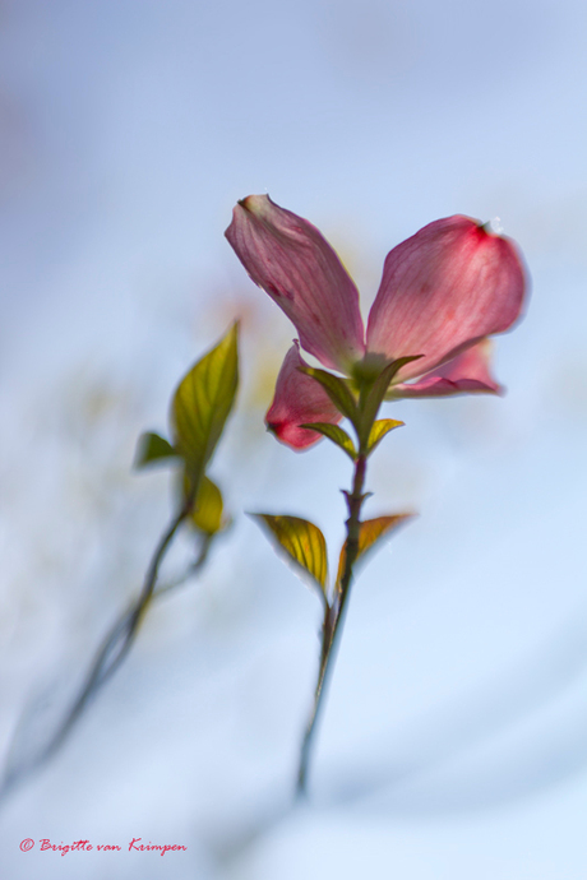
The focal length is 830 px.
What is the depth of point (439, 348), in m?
0.182
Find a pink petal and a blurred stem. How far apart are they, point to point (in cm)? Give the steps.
Pink petal: pixel (300, 278), depth ≈ 17.3 cm
Blurred stem: pixel (334, 615), depth ≈ 15.6 cm
Gap in the image plane ≈ 6.7 cm
Depth gap = 17.3 − 15.6 = 1.7 cm
Total distance = √(gap in the image plane² + depth gap²) = √(6.7² + 1.7²) = 6.9 cm
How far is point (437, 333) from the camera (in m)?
0.181
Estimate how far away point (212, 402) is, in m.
0.168
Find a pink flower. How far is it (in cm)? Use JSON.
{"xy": [402, 315], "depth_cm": 18.1}
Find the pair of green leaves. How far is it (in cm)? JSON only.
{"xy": [199, 429], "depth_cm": 16.7}
